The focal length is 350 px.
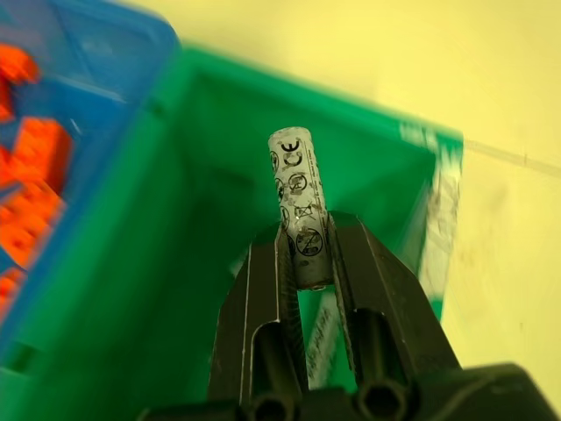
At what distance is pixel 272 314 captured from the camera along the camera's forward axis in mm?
62

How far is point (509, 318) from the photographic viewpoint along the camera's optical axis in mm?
205

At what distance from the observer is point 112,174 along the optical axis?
0.119 metres

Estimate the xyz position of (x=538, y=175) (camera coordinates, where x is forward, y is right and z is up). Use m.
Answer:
(0.246, 0.189, 0.025)

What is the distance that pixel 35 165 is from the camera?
0.172m

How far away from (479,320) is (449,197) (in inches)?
4.27

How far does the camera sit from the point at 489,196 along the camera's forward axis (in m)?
0.229

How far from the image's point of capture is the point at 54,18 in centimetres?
16.2

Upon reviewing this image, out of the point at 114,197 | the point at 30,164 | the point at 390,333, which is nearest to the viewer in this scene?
the point at 390,333

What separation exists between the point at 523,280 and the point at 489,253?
2.8 cm

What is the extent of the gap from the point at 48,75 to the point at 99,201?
132 millimetres

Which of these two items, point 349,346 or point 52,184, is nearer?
point 349,346

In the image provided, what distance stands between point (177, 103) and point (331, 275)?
90 mm

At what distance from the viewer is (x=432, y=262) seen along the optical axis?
0.404 ft

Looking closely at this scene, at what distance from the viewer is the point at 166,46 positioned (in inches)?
6.04

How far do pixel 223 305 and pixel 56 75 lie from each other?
198mm

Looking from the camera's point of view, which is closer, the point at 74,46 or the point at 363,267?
the point at 363,267

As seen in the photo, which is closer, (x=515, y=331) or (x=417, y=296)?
(x=417, y=296)

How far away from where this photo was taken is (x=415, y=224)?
0.446 feet

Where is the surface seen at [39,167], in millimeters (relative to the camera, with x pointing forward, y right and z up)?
(172, -120, 22)

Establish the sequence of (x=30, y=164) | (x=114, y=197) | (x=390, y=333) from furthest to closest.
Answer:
(x=30, y=164) → (x=114, y=197) → (x=390, y=333)

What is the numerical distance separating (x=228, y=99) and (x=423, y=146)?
0.271 ft

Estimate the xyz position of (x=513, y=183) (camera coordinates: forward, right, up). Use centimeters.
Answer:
(23.7, 16.4, 1.9)
